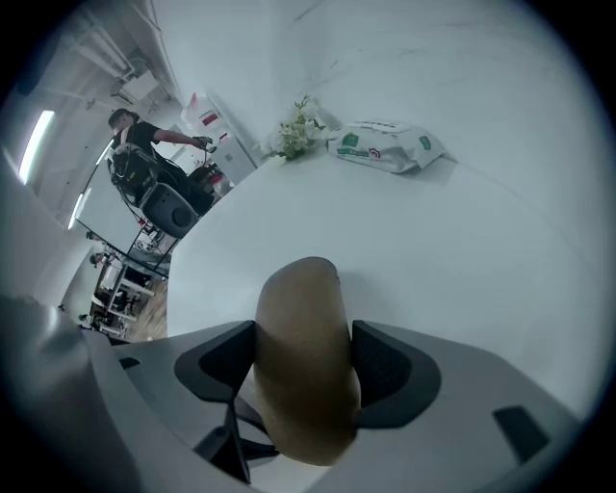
Along the camera's viewing axis, the small flower sprig at <297, 127> is 27.3 cm out.
Along the camera's viewing axis, the point at <417, 294> is 10.6 cm out.
Along the camera's viewing axis, the point at <357, 116> is 24.2 cm out.
Along the camera's viewing axis, the case at <303, 336> is 8.5 cm out.
Along the camera's viewing axis, the point at <408, 187> is 16.6 cm out.
Along the camera's viewing axis, the point at <227, 248> is 24.9 cm out.
